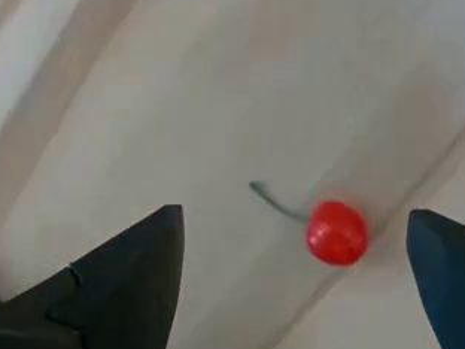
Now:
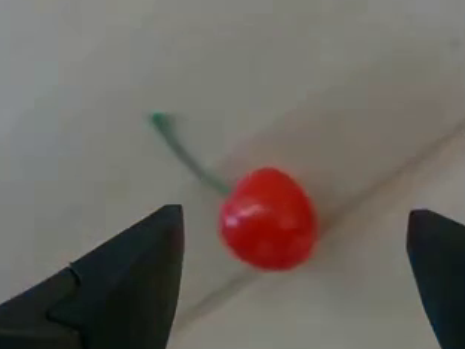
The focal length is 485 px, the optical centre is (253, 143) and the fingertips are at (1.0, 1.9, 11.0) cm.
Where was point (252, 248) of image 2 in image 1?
[330, 255]
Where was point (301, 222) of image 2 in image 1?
[358, 233]
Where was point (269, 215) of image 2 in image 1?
[335, 231]
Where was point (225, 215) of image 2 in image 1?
[309, 236]
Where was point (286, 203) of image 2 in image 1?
[345, 221]
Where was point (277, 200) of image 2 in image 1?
[338, 221]
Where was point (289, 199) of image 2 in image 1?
[346, 218]
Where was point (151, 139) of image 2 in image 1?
[252, 198]
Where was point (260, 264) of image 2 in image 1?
[337, 265]
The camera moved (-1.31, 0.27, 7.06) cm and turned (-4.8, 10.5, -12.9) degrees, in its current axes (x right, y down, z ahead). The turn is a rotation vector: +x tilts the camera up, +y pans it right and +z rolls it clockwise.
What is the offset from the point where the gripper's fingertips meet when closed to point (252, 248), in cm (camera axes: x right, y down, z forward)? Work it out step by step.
Same point in image 1: (330, 255)
Lens distortion: small
Corrected for the turn = (330, 255) rotated by (4.8, -10.5, 12.9) degrees = (219, 217)
Parallax in x = 219 - 252 = -33 px
Pixels from centre = 219 - 253 = -34 px
Depth = (focal length · move right - pixels from centre · move ahead) / parallax = (485 · (-1.31) - (-34) · 7.06) / (-33) = (-635.35 - (-240.04)) / (-33) = -395.31 / (-33) = 12.0 cm
Right of the camera = (x - centre x) · depth / focal length = (252 - 253) · 12.0 / 485 = 0.0 cm
Down from the camera = (y - centre y) · depth / focal length = (248 - 143) · 12.0 / 485 = 2.6 cm
From the fingertips = (right, down, depth) - fingertips = (0.0, 2.6, 12.0) - (1.0, 1.9, 11.0) = (-1.0, 0.7, 1.0) cm
Is that point where the fingertips would close? maybe
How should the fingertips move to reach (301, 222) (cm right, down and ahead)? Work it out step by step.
Same point in image 1: (358, 233)
Lens distortion: small
Corrected for the turn = (358, 233) rotated by (4.8, -10.5, 12.9) degrees = (250, 201)
Parallax in x = 250 - 301 = -51 px
Pixels from centre = 250 - 253 = -3 px
Depth = (focal length · move right - pixels from centre · move ahead) / parallax = (485 · (-1.31) - (-3) · 7.06) / (-51) = (-635.35 - (-21.18)) / (-51) = -614.17 / (-51) = 12.0 cm
Right of the camera = (x - centre x) · depth / focal length = (301 - 253) · 12.0 / 485 = 1.2 cm
Down from the camera = (y - centre y) · depth / focal length = (222 - 143) · 12.0 / 485 = 2.0 cm
From the fingertips = (right, down, depth) - fingertips = (1.2, 2.0, 12.0) - (1.0, 1.9, 11.0) = (0.2, 0.1, 1.0) cm
Is that point where the fingertips would close? maybe
